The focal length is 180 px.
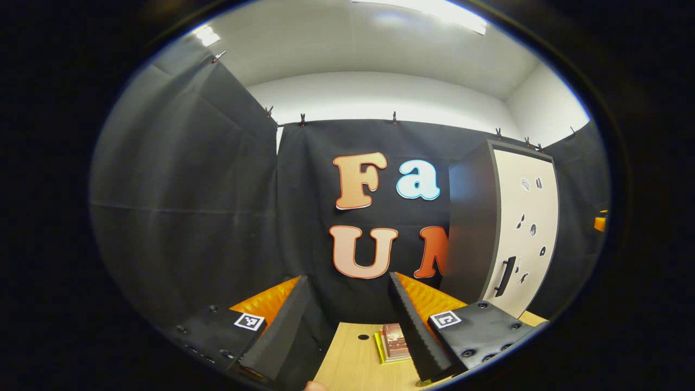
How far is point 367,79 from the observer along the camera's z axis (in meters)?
1.66

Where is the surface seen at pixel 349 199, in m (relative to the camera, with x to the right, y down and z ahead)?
(0.015, 0.009, 0.902)

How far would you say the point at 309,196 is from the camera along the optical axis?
958 mm

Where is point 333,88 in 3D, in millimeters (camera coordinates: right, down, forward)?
(-156, -1503, 1711)

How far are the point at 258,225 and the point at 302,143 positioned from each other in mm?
621

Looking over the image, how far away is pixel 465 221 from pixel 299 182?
33.73 inches

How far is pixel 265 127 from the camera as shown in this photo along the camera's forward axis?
815 millimetres

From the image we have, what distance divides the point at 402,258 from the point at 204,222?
87.8 cm

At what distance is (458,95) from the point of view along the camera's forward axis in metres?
1.48

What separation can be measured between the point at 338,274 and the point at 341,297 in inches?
6.98

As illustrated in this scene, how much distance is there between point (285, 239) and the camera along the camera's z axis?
0.88 m

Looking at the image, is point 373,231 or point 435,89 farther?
point 435,89

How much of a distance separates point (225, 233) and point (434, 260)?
95.9 centimetres

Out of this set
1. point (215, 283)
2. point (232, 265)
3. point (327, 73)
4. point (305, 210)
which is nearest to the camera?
point (215, 283)

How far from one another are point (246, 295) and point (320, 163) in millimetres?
848

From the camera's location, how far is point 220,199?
1.593ft

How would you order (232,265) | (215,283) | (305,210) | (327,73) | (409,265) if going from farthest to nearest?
(327,73) → (305,210) → (409,265) → (232,265) → (215,283)

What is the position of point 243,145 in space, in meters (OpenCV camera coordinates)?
(-0.442, -0.252, 0.621)

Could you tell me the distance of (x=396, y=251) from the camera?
828 millimetres

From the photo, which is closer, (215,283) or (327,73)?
(215,283)

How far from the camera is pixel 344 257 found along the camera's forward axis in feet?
2.83

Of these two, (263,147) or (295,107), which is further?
(295,107)

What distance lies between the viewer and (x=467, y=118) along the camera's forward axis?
1414 millimetres
